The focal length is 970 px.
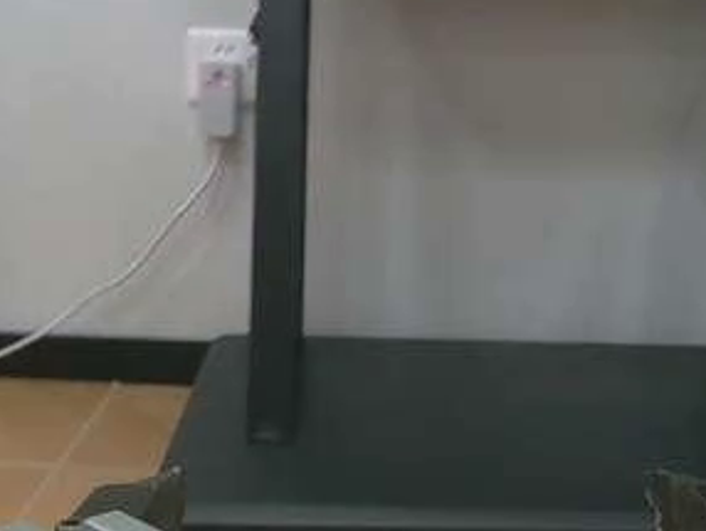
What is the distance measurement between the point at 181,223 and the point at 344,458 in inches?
17.10

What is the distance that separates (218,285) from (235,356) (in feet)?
0.49

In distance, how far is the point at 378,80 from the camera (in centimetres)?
110.1

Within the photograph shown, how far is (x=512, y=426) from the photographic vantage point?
908mm

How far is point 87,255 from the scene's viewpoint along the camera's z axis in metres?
1.17

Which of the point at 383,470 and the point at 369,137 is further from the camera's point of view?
the point at 369,137

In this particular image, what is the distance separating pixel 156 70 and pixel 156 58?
14 millimetres

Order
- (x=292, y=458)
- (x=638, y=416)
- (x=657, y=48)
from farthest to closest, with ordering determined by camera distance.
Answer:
(x=657, y=48)
(x=638, y=416)
(x=292, y=458)

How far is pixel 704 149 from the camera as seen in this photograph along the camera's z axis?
1106mm

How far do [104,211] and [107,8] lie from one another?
0.766 feet

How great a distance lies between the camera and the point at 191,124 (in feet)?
3.69

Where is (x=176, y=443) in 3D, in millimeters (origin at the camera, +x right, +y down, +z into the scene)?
(-153, 154, 841)

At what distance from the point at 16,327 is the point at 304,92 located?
558 mm

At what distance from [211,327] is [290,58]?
45.4cm

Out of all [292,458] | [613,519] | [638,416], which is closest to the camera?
[613,519]

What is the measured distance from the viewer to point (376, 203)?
3.727ft

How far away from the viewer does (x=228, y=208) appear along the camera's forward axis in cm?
114.5

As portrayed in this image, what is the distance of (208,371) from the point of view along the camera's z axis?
1.01 m

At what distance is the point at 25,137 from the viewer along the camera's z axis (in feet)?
3.72

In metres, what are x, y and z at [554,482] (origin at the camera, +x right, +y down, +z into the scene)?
(0.167, 0.181, 0.797)

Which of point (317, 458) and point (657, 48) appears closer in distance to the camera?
point (317, 458)

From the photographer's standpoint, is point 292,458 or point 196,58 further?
point 196,58

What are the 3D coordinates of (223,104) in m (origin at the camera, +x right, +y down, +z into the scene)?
(-0.145, -0.179, 1.085)
